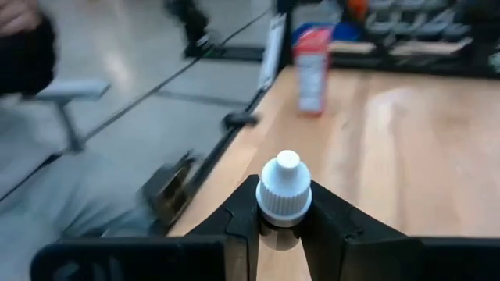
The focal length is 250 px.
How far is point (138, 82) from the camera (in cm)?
263.2
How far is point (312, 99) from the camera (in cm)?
39.7
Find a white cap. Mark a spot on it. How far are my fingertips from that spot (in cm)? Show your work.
Where the fingertips would meet: pixel (275, 184), depth ≈ 10.9 cm
White cap: pixel (283, 194), depth ≈ 7.6 cm
Ahead = object depth - fingertip depth = 7.6 - 10.9 = -3.3 cm
Right of the fingertips ≈ -0.1 cm
Down from the fingertips ≈ -0.3 cm
Total distance = √(ahead² + right² + down²) = √((-3.3)² + (-0.1)² + (-0.3)²) = 3.3 cm
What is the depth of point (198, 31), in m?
0.632
